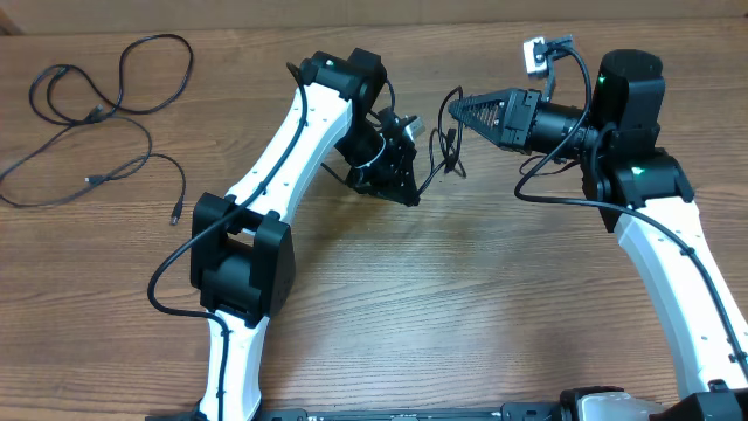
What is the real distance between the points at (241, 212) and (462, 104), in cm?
30.2
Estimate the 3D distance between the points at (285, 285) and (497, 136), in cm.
29.4
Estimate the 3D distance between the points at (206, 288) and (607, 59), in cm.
46.8
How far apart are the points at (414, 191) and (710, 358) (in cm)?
44.4
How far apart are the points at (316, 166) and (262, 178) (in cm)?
7.3
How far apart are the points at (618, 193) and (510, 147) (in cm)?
12.8
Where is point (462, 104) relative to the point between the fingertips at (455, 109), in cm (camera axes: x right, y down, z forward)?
0.7, -0.4, -0.9
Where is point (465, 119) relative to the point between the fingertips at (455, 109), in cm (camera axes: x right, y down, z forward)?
1.1, 1.5, -1.1
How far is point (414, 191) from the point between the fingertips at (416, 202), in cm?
2.3
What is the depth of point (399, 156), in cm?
71.5
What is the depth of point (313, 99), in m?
0.583
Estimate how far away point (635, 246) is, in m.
0.506
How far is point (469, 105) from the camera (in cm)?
64.6
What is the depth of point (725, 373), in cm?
40.7
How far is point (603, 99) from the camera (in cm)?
54.2
